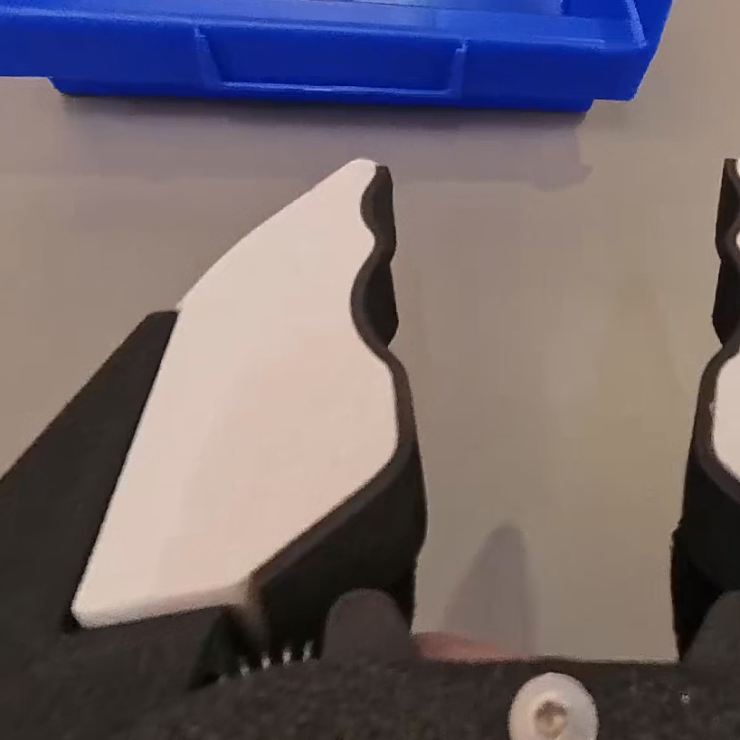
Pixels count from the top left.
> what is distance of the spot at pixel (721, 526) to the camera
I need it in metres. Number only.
0.069
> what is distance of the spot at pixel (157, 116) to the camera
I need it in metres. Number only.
0.263
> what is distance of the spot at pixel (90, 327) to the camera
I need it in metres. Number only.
0.231
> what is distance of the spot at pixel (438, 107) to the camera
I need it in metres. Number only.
0.262
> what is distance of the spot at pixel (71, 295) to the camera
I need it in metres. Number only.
0.235
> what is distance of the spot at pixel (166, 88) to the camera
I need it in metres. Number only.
0.247
